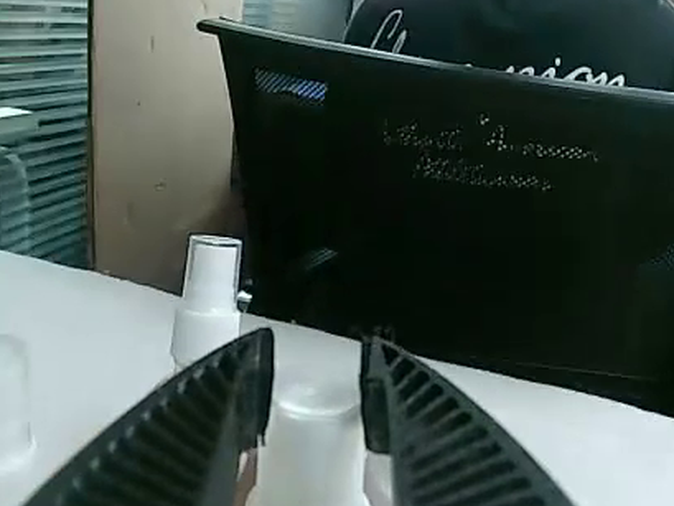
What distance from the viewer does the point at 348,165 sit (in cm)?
62.1

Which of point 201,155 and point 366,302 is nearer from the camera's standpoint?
point 366,302

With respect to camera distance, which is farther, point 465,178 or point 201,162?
point 201,162

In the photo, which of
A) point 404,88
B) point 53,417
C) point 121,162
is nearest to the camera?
point 53,417

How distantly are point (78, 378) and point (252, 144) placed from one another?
0.929 ft

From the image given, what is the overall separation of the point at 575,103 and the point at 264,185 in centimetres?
27.8

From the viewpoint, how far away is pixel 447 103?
1.809ft

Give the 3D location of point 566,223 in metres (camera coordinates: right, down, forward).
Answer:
(0.179, -0.023, 0.581)

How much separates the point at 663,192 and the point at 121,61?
0.859m

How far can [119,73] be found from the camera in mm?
1139

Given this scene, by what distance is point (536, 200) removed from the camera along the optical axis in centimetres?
57.8

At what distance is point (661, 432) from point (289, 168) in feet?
1.176

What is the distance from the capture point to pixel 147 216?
1.284 m

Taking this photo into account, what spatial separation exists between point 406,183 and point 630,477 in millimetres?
294

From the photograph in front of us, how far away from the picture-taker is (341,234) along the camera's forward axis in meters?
0.658

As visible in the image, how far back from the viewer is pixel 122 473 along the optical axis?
0.306 feet

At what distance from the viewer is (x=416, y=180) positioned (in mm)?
606

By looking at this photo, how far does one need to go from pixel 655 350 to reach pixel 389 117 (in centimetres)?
29.3

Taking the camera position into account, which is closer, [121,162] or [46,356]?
[46,356]

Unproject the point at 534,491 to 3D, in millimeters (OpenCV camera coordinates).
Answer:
(24, 29, 90)

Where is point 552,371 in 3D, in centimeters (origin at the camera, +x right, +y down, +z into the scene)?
(19.0, 10.4, 65.5)

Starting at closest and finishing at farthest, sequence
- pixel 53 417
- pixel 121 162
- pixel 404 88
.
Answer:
pixel 53 417 < pixel 404 88 < pixel 121 162

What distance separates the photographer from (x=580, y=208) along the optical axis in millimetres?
569
